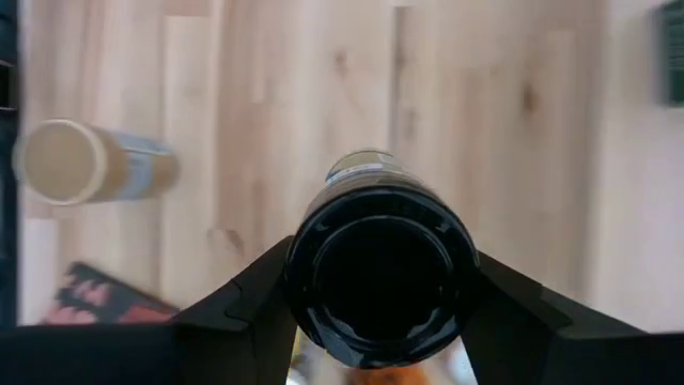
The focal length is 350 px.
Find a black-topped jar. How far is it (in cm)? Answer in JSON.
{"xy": [383, 266], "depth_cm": 7.7}
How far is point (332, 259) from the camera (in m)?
0.077
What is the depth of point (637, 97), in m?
0.196
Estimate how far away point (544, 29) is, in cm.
33.9
